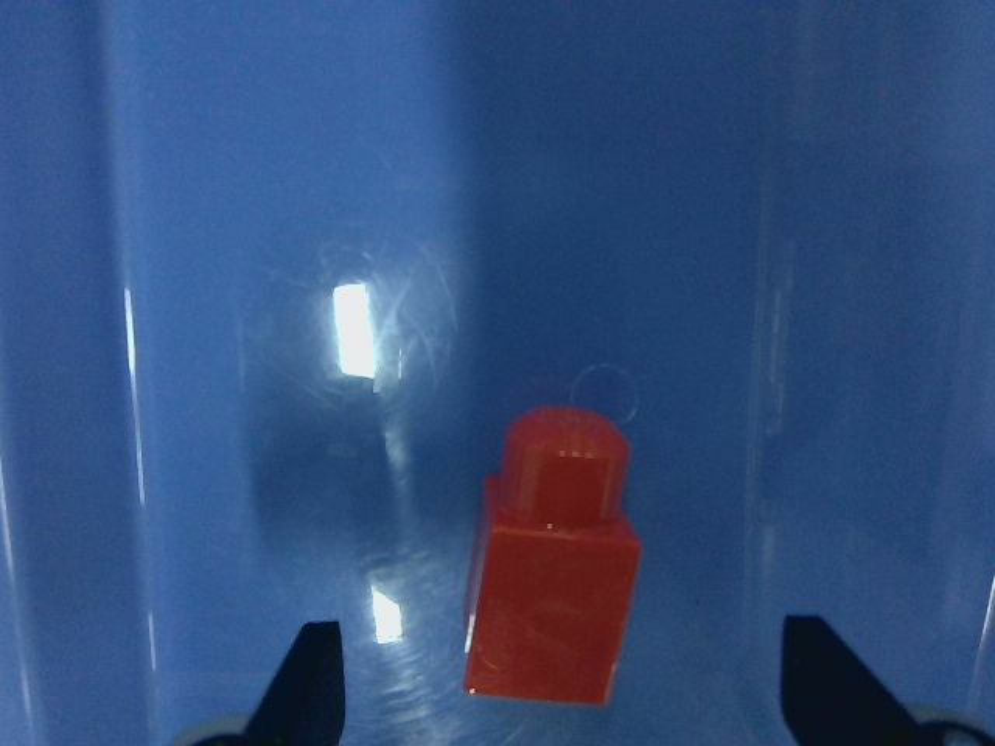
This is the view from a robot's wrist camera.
From the current fingertip position, the red block seen at (557,544) is reached by moving 0cm to the left, 3cm up and 2cm back.
